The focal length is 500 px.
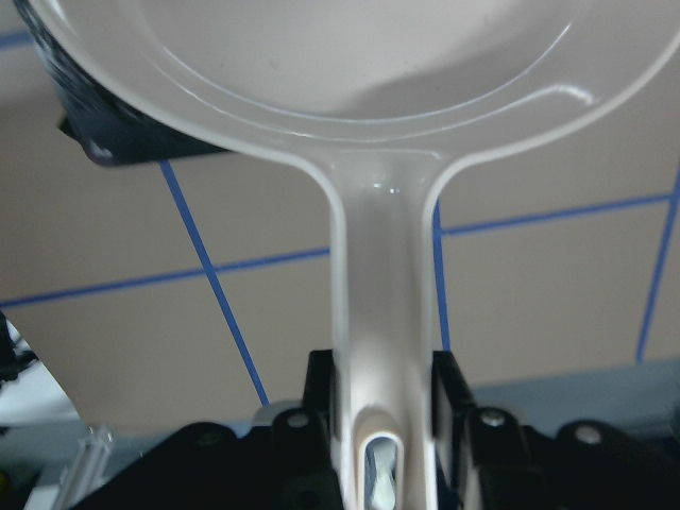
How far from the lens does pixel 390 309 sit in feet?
0.484

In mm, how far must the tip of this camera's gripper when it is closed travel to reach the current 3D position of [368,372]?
15

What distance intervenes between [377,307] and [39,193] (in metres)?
0.427

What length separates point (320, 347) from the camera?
58.2cm

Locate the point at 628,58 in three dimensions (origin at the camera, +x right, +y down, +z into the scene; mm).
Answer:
(90, -63, 159)

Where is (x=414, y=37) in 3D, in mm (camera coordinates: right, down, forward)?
(26, -85, 195)

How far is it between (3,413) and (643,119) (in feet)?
2.911

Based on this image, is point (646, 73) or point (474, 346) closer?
point (646, 73)

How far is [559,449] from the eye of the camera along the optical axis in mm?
105

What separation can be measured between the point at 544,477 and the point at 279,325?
1.613 feet

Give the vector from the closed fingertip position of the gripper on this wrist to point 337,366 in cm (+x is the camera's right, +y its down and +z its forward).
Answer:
(-1.5, -0.6, -1.3)

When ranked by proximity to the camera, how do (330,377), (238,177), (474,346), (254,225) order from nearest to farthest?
1. (330,377)
2. (238,177)
3. (254,225)
4. (474,346)

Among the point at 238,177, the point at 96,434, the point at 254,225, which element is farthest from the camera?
the point at 96,434

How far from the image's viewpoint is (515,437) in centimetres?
10.1

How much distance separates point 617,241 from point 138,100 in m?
0.505

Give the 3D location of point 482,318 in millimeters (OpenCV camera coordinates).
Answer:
(154, 74, 570)

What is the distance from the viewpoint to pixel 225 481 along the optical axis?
98 millimetres

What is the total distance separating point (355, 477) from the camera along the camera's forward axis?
14.5 centimetres

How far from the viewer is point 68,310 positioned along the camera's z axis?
1.752ft

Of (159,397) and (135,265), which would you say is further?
(159,397)

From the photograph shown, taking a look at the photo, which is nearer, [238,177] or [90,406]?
[238,177]

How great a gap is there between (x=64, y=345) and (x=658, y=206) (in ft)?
2.148

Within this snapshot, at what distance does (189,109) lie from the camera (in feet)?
0.540

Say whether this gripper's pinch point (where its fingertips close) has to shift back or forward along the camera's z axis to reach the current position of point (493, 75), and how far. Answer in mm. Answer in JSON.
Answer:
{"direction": "forward", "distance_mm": 38}

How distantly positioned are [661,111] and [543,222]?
139mm

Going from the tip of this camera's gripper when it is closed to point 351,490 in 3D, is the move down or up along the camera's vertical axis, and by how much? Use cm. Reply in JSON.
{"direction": "down", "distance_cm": 3.1}

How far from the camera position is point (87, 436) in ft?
2.212
